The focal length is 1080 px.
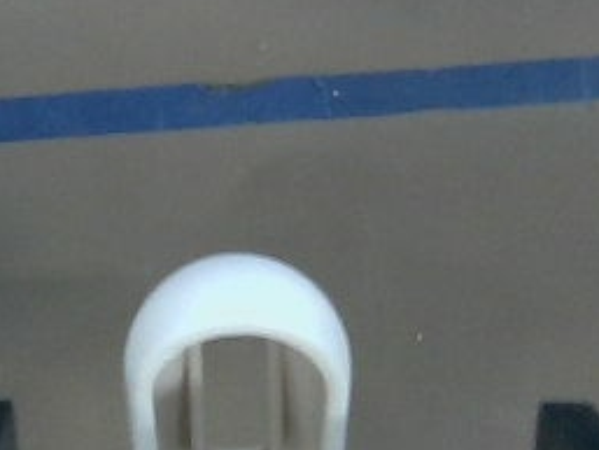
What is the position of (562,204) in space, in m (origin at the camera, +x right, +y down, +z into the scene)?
(0.056, -0.005, 0.239)

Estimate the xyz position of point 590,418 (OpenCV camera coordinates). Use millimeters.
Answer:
(37, 25, 143)

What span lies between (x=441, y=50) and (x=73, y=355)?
0.105 metres

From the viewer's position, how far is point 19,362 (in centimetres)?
24.2

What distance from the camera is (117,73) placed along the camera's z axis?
8.75 inches

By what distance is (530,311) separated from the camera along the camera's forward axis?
0.247 metres

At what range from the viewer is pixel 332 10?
0.222 meters

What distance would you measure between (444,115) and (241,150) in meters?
0.043

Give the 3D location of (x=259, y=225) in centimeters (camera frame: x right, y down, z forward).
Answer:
(-0.9, 0.0, 23.6)

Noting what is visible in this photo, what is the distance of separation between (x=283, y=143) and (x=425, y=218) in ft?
0.116

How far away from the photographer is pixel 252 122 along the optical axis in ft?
0.748

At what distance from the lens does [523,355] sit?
0.251 meters

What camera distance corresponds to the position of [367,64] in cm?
22.6

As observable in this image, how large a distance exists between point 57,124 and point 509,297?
10.6 centimetres

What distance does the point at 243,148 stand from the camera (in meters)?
0.230

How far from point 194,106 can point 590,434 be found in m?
0.116

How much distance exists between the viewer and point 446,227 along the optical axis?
239 millimetres
